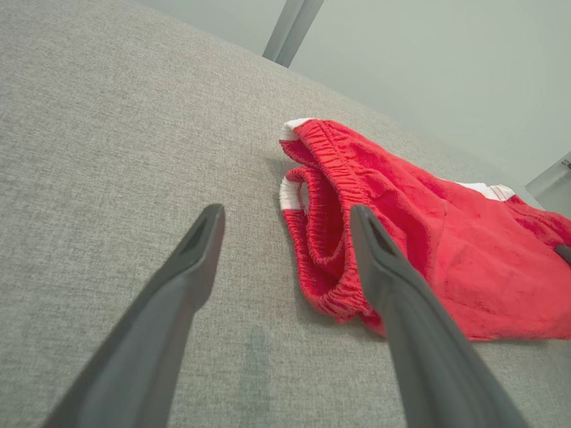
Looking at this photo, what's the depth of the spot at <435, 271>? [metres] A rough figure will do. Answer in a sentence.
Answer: The spot at <435, 271> is at a depth of 0.19 m.
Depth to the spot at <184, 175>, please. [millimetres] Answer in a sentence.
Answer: The camera sees the spot at <184, 175> at a depth of 179 mm.
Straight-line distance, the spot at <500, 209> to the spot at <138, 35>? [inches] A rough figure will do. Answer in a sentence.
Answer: The Euclidean distance from the spot at <500, 209> to the spot at <138, 35> measures 15 in.
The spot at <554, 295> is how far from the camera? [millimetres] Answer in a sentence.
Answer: The depth of the spot at <554, 295> is 246 mm.
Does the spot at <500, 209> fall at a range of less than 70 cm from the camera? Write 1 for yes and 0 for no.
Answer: 1
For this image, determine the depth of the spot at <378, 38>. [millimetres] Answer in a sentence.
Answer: Relative to the camera, the spot at <378, 38> sits at a depth of 673 mm.
